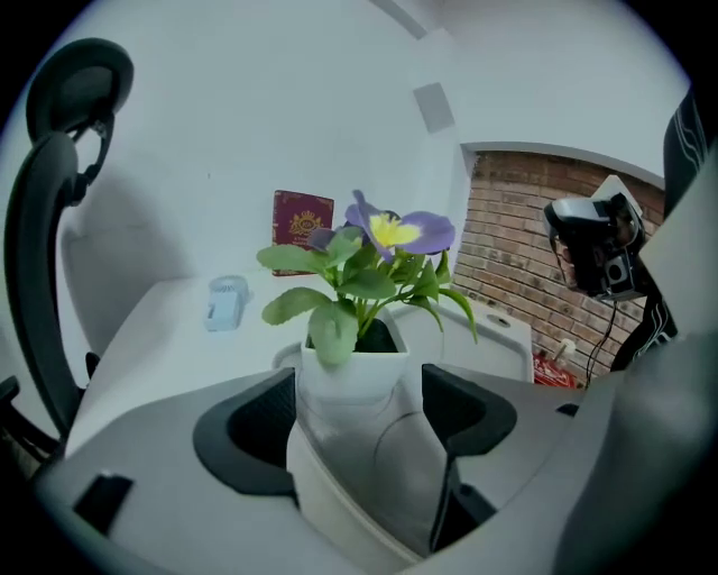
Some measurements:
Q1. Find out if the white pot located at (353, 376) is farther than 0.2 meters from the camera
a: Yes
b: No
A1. b

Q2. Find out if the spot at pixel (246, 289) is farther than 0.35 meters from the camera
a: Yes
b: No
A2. b

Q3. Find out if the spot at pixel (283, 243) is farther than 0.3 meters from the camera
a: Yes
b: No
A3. a

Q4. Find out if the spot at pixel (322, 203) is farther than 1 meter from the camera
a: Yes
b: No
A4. b

